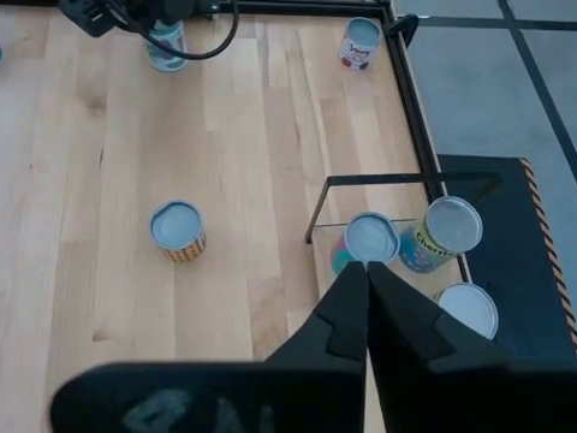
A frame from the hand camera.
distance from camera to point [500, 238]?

151.1cm.

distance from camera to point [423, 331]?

6.4cm.

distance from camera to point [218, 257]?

53.9cm.

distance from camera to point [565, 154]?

173.5cm.

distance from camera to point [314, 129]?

63.0cm.

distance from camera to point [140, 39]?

66.7cm.

